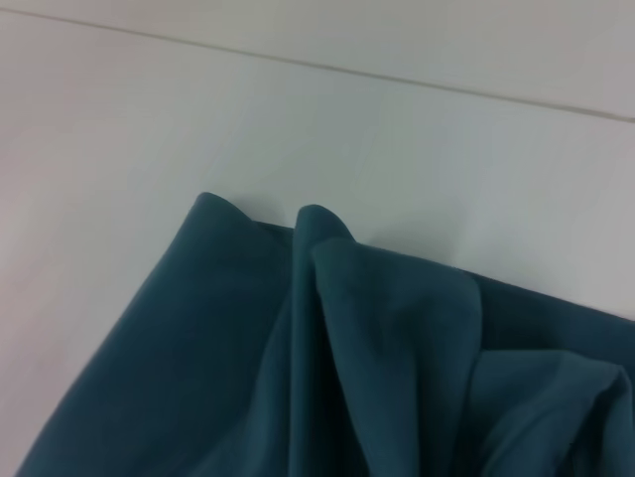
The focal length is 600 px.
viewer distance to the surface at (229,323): 26.2cm
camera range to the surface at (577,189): 28.6cm
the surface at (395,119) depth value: 33.5cm
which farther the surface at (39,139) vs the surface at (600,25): The surface at (39,139)
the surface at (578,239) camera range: 27.3cm
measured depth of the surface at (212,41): 40.9cm
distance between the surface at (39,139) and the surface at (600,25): 35.3cm
